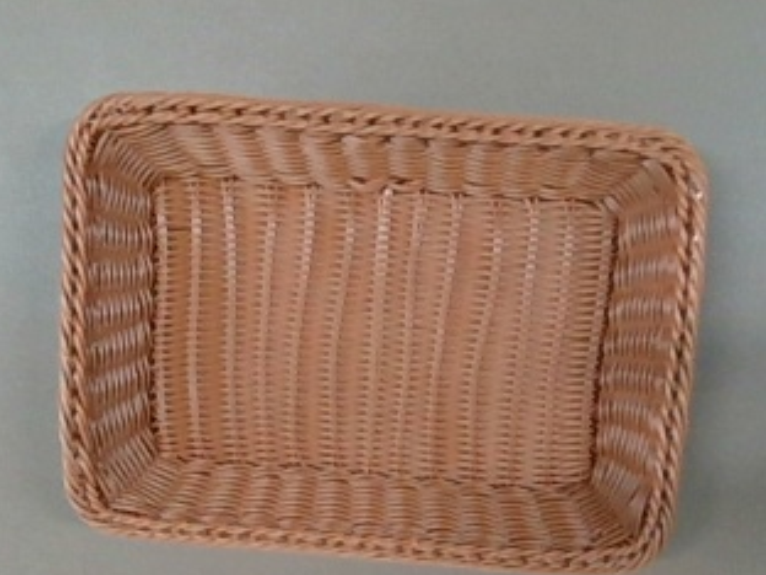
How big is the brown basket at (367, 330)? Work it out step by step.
Physical size ≈ 34.6 cm
Opposite edges: (62, 308), (691, 356)
Apparent size = √((691 − 62)² + (356 − 308)²) = 631 px
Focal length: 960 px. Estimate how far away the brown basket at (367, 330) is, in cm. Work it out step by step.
Distance = focal length × physical size / apparent size = 960 × 34.6 / 631 = 52.6 cm
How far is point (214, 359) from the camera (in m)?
0.587
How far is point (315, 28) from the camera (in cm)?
55.8
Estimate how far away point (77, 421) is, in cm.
54.0
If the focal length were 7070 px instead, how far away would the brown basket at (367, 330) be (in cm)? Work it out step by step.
Distance = focal length × physical size / apparent size = 7070 × 34.6 / 631 = 387.7 cm
